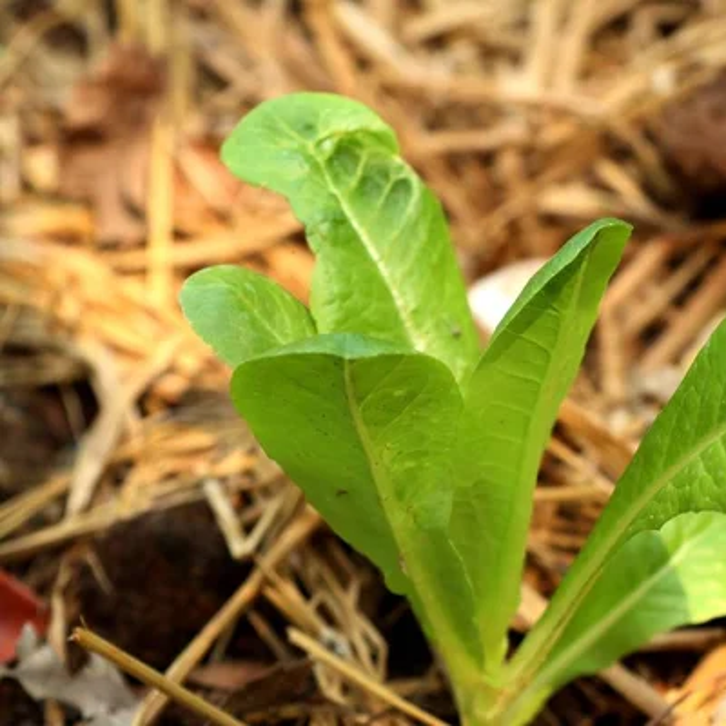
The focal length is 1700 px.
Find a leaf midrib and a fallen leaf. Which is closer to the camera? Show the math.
Leaf midrib: at (403, 539), depth ≈ 29.0 cm
Fallen leaf: at (111, 137), depth ≈ 45.7 cm
Comparison: 29.0 < 45.7
Closer to the camera: leaf midrib
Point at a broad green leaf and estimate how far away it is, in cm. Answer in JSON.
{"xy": [523, 416], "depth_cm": 29.1}
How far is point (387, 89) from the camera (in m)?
0.476
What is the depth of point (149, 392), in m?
0.399
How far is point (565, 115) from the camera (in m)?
0.464
